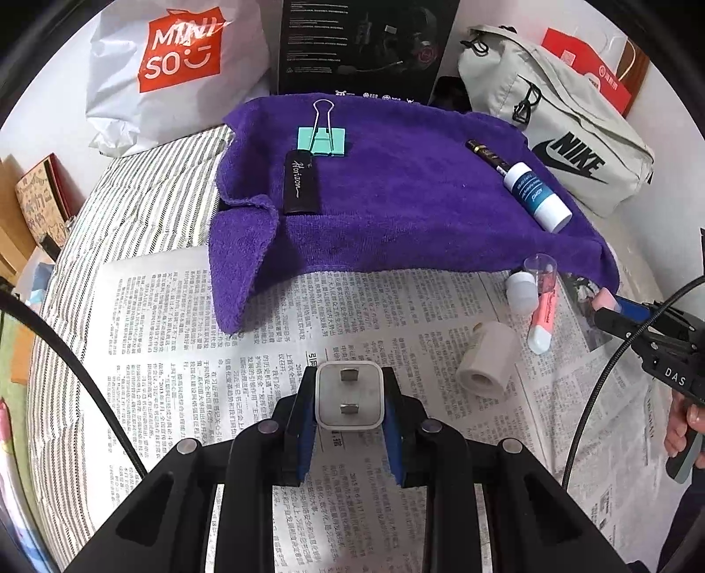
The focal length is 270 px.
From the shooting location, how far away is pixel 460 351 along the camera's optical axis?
0.477 feet

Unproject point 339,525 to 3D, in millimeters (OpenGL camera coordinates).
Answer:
(-4, -99, -93)

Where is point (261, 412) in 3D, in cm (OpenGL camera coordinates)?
(-4.1, -5.0, -11.6)

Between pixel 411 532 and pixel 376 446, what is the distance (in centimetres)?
5.0

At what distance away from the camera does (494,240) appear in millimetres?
147

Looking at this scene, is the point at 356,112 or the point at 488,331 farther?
the point at 356,112

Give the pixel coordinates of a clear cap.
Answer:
(542, 269)

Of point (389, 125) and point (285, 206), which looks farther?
point (389, 125)

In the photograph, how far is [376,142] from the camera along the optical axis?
235mm

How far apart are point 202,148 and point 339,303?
0.757 feet

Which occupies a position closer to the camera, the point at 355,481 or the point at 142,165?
the point at 355,481

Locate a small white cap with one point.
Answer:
(521,293)

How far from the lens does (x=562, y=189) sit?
213 mm

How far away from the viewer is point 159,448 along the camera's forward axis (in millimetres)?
97

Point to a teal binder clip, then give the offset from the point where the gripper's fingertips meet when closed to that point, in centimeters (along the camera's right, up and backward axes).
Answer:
(320, 139), offset (-2.4, 18.0, -7.3)

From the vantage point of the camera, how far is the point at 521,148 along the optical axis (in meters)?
0.251

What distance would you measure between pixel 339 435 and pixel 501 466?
0.076 metres

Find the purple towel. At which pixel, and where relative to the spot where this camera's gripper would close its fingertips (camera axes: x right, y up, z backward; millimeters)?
[397, 206], offset (36, 108, -58)

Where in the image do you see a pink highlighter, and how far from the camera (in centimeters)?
(543, 319), 15.1 centimeters

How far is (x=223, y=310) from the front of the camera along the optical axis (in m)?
0.120

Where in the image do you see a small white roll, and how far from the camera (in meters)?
(484, 366), 0.118 meters

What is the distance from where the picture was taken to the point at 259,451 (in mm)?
66

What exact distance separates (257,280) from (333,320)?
47mm
